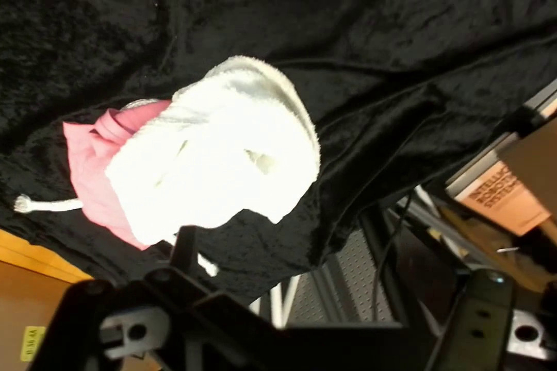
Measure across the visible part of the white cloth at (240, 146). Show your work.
True size ≈ 21.4 cm
Edge pixels: (123, 208), (306, 112)
Apparent size = √((306 − 123)² + (208 − 112)²) = 207 px
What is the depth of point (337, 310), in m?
1.083
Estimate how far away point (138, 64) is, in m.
0.377
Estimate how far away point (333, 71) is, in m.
0.376
